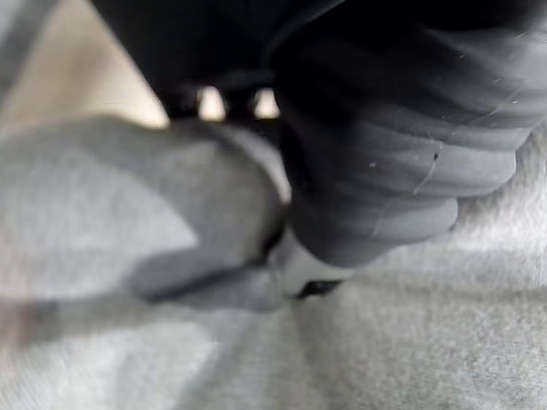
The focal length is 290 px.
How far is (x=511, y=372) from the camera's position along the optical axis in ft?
0.29

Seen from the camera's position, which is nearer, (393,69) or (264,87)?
(393,69)

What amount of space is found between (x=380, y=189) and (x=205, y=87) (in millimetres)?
68

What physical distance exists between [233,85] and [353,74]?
0.05 m

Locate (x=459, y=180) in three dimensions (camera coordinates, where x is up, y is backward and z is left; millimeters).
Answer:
(5, -61, -39)

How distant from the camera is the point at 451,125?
0.183ft

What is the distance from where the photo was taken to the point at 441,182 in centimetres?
6.1

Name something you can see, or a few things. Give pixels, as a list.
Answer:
- grey cloth (164, 217)

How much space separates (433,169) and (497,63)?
20 mm

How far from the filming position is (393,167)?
0.06 metres

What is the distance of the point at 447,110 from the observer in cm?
5.4

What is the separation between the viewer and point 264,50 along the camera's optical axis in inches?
2.89

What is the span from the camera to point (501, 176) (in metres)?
0.06

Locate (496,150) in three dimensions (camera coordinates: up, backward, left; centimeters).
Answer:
(1.1, -6.0, -4.6)

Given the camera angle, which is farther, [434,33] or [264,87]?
[264,87]

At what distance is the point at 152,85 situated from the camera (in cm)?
9.8
